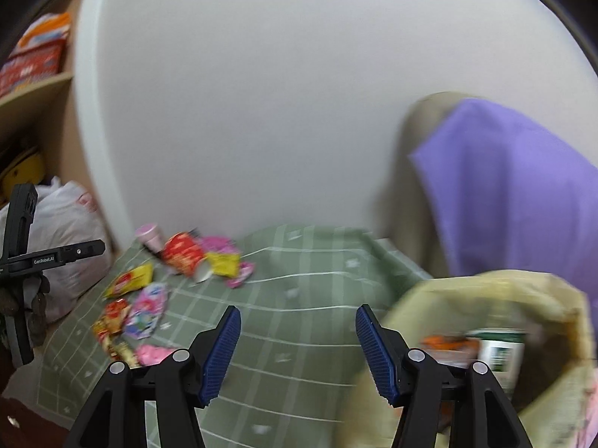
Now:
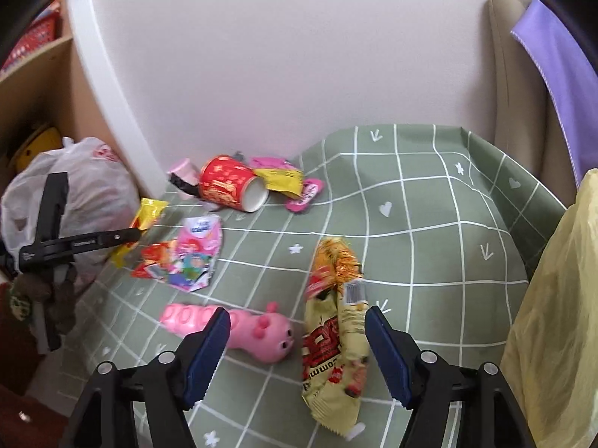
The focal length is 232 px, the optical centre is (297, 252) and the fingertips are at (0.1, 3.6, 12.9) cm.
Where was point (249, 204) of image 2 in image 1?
[199, 276]
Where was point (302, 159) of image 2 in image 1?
[243, 242]
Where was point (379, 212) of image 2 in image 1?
[289, 294]
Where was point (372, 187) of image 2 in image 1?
[286, 276]
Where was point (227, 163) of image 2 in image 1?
[186, 241]
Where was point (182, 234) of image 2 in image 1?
[141, 296]
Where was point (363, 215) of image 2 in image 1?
[278, 294]
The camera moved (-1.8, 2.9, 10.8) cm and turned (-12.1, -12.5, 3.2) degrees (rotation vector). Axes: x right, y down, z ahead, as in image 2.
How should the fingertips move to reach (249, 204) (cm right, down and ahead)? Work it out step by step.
Match in image 1: (199, 276)
Lens distortion: too large to triangulate
Depth by eye ≈ 28.4 cm
Right of the camera ≈ -6.1 cm
Down from the camera ≈ -6.0 cm
From the fingertips = (right, down, depth) − fingertips = (-6.1, -6.0, 28.4) − (0.1, 3.6, 12.9) = (-6.2, -9.6, 15.5) cm
Would the fingertips close on that exact spot? no
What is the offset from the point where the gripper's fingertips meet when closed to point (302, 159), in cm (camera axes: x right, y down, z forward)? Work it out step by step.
Match in image 1: (243, 242)
Lens distortion: too large to triangulate
Depth by eye ≈ 30.7 cm
Right of the camera ≈ 0.6 cm
Down from the camera ≈ -13.0 cm
From the fingertips = (right, down, depth) − fingertips = (0.6, -13.0, 30.7) − (0.1, 3.6, 12.9) = (0.5, -16.6, 17.8) cm
Would the fingertips close on that exact spot? no
